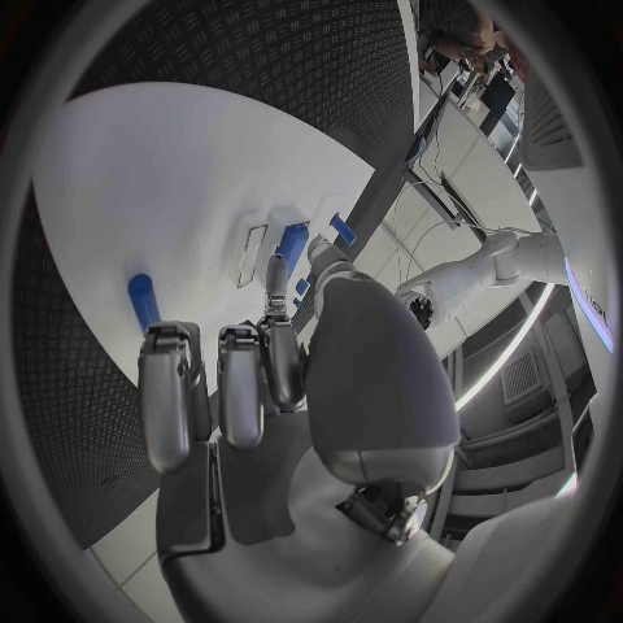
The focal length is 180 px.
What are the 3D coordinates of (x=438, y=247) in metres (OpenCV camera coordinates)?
(1.089, -0.421, 1.198)

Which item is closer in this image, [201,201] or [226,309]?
[201,201]

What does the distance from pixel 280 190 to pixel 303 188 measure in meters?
0.032

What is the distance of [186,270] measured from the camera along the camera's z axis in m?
0.101

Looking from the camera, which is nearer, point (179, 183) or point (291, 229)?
point (179, 183)

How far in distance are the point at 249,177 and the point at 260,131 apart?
25 mm

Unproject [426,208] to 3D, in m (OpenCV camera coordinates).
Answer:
(0.961, -0.663, 1.145)

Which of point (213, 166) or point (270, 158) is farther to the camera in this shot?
point (270, 158)

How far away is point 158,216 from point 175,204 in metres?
0.010

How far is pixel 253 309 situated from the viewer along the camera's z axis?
235mm

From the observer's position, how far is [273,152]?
10.0cm

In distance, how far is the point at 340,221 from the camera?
248 mm

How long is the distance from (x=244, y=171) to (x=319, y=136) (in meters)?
0.076

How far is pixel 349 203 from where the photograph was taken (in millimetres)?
282

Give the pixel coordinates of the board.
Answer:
(156, 183)

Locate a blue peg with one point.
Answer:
(143,301)

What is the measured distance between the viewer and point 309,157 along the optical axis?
0.131 meters

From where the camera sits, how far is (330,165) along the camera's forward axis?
0.532 feet

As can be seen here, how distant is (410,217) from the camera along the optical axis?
1.240m
